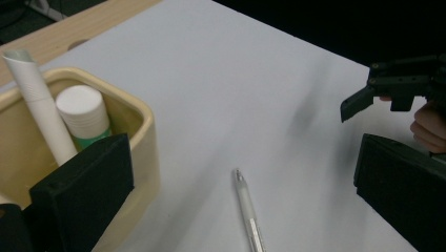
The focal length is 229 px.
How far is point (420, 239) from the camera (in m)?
0.065
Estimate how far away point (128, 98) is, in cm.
14.1
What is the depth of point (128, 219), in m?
0.177
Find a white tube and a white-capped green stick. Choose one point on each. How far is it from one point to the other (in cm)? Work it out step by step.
White tube: pixel (37, 105), depth ≈ 12.9 cm
White-capped green stick: pixel (83, 112), depth ≈ 13.7 cm
Offset across the image ≈ 2.2 cm
Depth offset = 13.7 − 12.9 = 0.8 cm
Total distance = √(offset across the image² + depth offset²) = √(2.2² + 0.8²) = 2.3 cm
